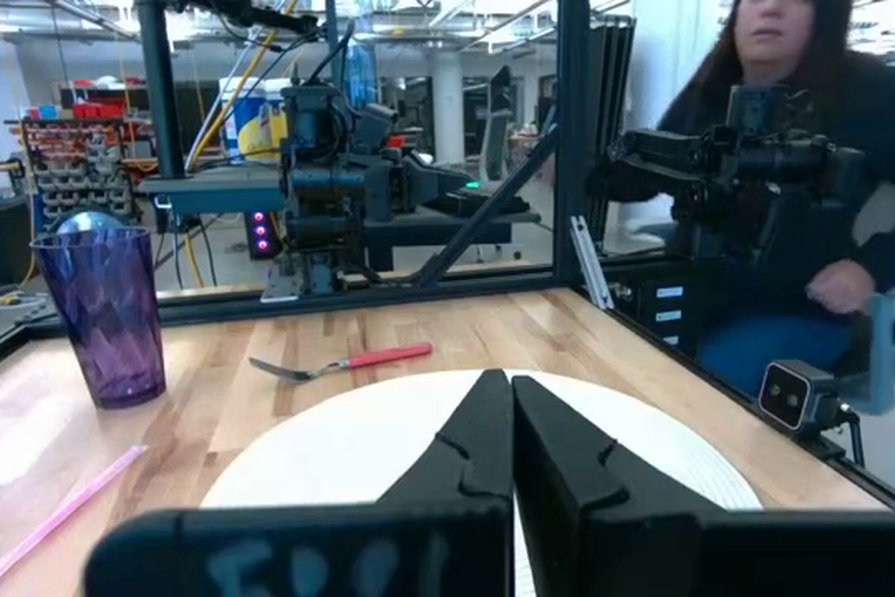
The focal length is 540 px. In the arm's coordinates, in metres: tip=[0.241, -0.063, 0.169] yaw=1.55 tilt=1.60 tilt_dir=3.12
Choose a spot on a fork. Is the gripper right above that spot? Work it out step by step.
Fork: at (342, 364)
Spot straight below the gripper: below the picture
Gap right in the picture ≈ -0.120 m
Gap up in the picture ≈ 0.320 m
Picture right, in the arm's axes = (cos(yaw), sin(yaw)) = (cos(1.55), sin(1.55)) = (0.021, 1.000)
Picture up, in the arm's axes = (-sin(yaw), cos(yaw)) = (-1.000, 0.021)
Move = gap right × picture right + gap up × picture up = -0.120 × (0.021, 1.000) + 0.320 × (-1.000, 0.021) = (-0.323, -0.113) m
Target = tip + move = (0.241, -0.063) + (-0.323, -0.113) = (-0.082, -0.176) m
Distance to move = √((-0.323)² + (-0.113)²) = 0.342 m
Lined up (within 0.02 m)? 0.342 ≥ 0.02, so no
